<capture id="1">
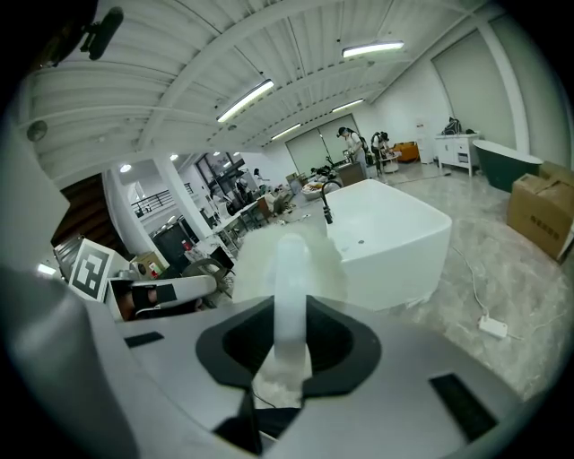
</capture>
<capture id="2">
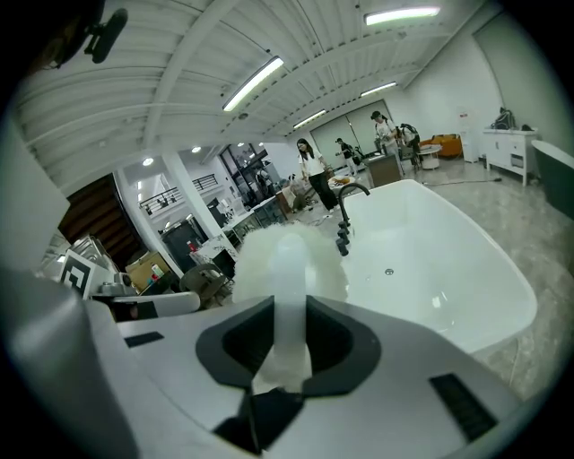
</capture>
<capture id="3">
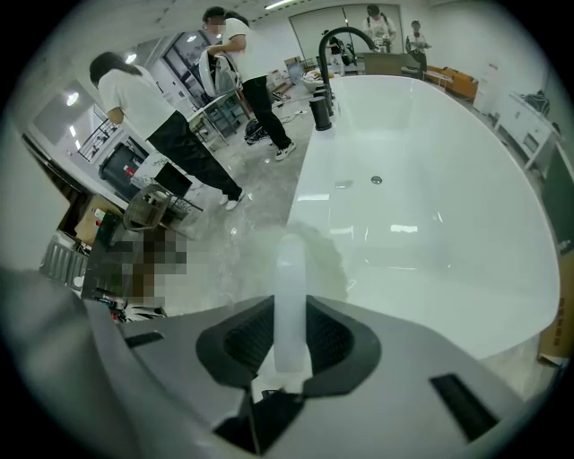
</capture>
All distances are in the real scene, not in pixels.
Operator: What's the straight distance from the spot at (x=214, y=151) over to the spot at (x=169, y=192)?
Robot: 152 cm
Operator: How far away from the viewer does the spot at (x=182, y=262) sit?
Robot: 116 cm
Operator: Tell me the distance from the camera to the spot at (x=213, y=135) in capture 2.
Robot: 262 cm
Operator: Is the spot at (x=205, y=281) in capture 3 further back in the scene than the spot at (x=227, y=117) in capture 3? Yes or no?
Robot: No
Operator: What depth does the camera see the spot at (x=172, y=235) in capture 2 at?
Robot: 193 cm
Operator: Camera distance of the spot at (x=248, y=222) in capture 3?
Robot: 105 cm
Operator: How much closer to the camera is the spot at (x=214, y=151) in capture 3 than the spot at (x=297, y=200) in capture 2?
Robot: 160 cm
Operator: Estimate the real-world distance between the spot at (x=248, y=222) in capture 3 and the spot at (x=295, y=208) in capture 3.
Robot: 89 cm
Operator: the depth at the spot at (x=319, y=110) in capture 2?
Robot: 356 cm
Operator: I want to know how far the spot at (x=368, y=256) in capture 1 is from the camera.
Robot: 62 cm
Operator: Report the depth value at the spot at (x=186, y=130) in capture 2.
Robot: 190 cm
